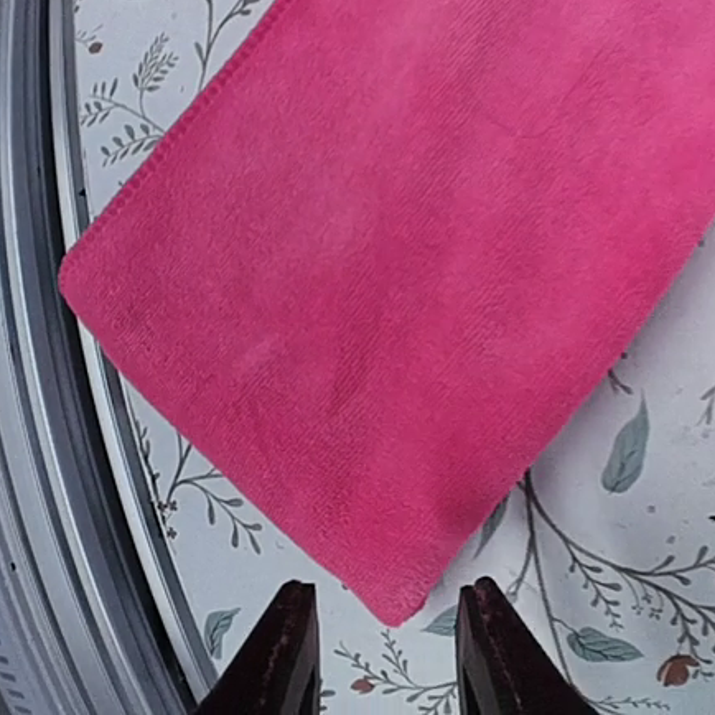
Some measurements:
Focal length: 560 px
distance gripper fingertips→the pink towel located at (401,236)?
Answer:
0.091 m
